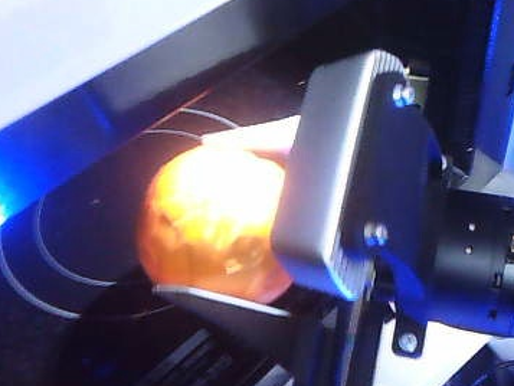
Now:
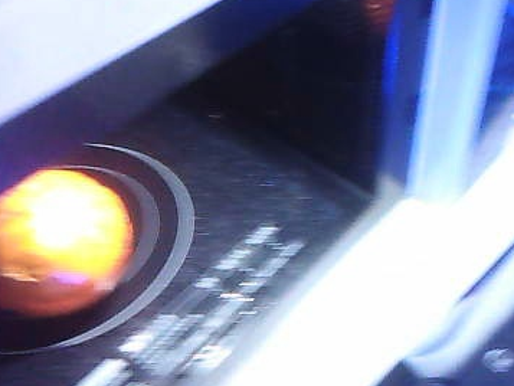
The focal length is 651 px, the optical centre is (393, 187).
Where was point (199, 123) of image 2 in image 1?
[284, 90]
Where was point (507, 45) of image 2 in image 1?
out of view
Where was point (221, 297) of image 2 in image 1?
hidden
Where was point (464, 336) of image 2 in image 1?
out of view
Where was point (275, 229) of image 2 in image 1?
hidden
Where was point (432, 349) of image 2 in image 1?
out of view
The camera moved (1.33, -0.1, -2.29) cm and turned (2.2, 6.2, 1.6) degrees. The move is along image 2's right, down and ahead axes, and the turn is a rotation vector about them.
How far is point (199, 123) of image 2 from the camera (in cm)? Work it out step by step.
Match in image 1: (284, 90)
Lens distortion: small
With the camera's turn undone = (284, 90) rotated by (-2.2, -6.2, -1.6) degrees = (208, 118)
Parallax in x = 208 - 199 = 9 px, too small to triangulate
Depth by eye: about 47.9 cm
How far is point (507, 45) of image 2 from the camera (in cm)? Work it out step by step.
Match in image 1: out of view, so can't triangulate
Depth by eye: about 37.2 cm
